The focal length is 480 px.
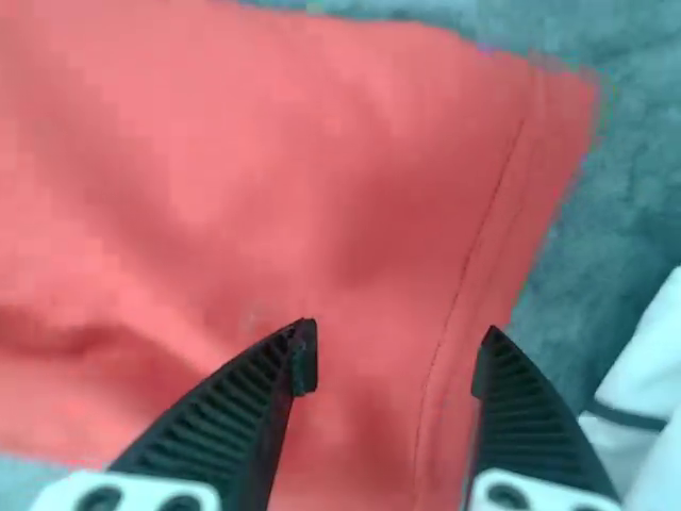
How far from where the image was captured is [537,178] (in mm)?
141

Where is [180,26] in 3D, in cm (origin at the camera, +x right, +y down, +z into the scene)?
(-4.7, -6.3, 13.2)

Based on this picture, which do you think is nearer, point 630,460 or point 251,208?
point 630,460

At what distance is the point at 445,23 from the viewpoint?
0.435ft

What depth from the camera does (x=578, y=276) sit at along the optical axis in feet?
0.486

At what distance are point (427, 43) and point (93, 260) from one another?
11.7 centimetres

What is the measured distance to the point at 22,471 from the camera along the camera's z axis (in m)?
0.163

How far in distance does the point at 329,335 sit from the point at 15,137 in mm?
109

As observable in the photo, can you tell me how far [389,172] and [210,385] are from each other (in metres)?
0.077

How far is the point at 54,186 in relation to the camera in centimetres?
14.2

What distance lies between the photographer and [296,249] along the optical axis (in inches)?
5.74

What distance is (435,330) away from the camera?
5.99 inches

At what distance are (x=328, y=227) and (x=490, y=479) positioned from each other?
0.086 metres

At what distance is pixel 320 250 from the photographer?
0.145 meters

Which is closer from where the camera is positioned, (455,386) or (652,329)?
(652,329)

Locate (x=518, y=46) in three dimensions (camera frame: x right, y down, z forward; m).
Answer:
(0.046, -0.058, 0.133)

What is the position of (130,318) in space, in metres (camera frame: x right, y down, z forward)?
(-0.068, 0.019, 0.148)

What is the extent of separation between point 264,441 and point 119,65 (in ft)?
0.359

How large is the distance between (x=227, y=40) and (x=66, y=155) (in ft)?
0.190

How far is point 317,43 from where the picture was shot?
0.440ft
